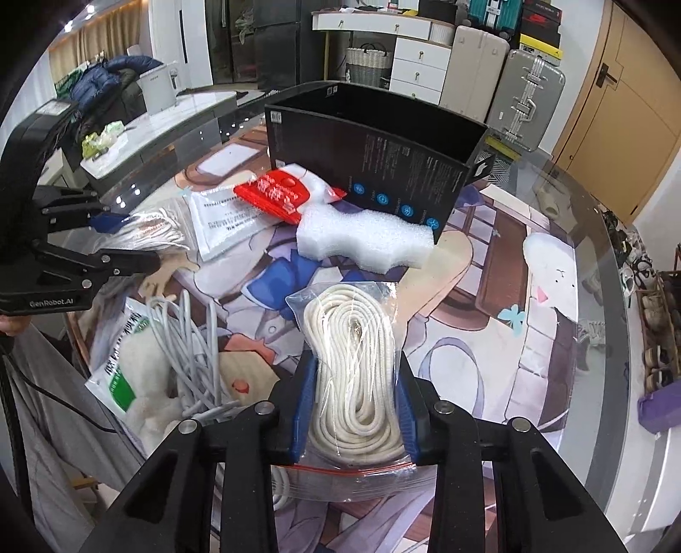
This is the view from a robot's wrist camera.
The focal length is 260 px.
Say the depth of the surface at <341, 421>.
Somewhere near 10 cm.

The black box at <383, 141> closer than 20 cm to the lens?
Yes.

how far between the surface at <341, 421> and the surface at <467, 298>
Roughly 12 cm.

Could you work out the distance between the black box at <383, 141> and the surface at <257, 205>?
approx 10 cm

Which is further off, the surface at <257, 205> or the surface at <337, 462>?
The surface at <257, 205> sits farther back.

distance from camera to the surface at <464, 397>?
Somewhere near 14 cm.

